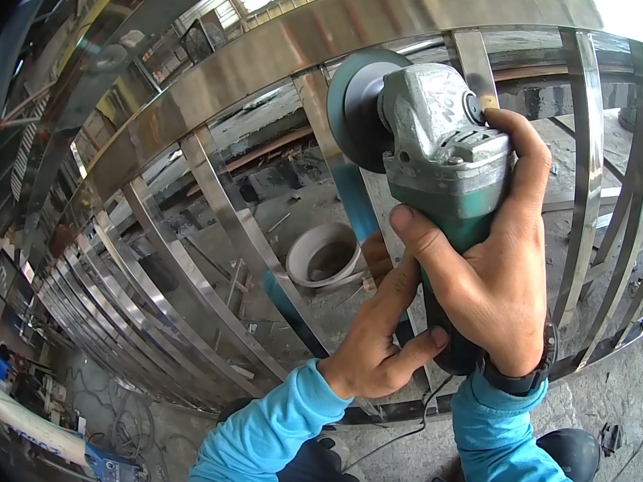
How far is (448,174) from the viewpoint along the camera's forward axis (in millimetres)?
115

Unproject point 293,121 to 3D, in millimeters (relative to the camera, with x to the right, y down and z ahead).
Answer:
(-30, -115, 242)

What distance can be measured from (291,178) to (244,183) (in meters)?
0.052

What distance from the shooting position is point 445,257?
0.450 ft

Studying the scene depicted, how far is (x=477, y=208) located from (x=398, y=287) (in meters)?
0.100

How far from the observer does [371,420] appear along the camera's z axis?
523 mm

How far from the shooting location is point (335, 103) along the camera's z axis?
0.525ft

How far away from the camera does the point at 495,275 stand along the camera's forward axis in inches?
4.71

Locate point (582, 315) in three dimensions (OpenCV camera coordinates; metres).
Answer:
(0.821, 0.242, 0.525)

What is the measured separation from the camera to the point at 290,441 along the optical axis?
236 millimetres

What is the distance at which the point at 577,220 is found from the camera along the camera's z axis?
197mm

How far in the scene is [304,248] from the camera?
3.977ft

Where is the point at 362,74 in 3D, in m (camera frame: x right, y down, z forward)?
(0.025, -0.114, 0.158)

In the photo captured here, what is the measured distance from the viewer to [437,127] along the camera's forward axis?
0.121 meters

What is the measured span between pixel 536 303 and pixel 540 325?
20 mm

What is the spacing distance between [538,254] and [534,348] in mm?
60
